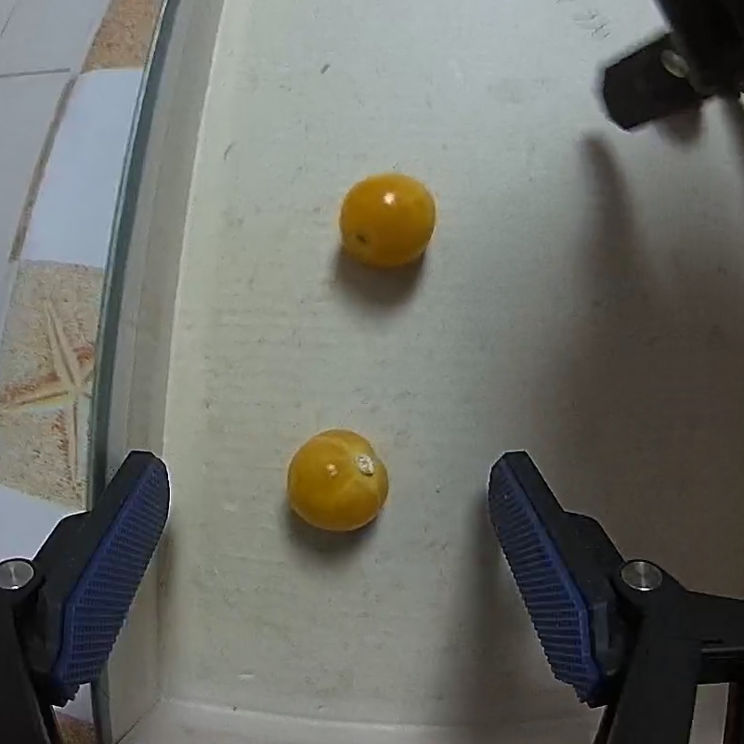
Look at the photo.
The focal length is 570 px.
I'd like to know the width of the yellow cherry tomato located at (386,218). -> 2 cm
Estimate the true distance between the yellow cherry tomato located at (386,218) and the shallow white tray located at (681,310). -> 8 cm
